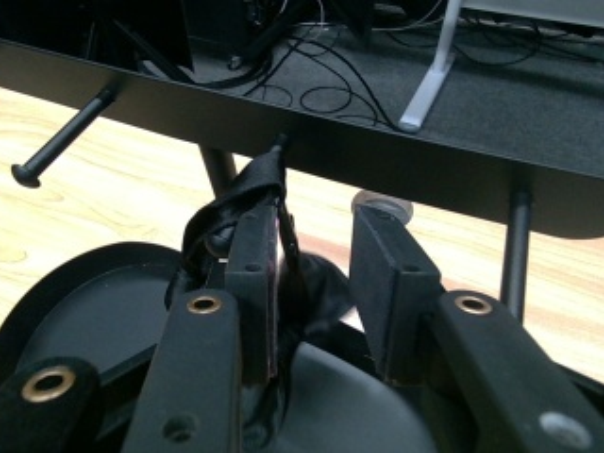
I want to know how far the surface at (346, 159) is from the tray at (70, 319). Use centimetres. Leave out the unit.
26.2
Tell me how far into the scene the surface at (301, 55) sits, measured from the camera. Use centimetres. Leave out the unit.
169.0
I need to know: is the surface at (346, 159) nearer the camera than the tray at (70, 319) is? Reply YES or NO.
YES
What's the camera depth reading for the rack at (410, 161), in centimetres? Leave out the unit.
11.1
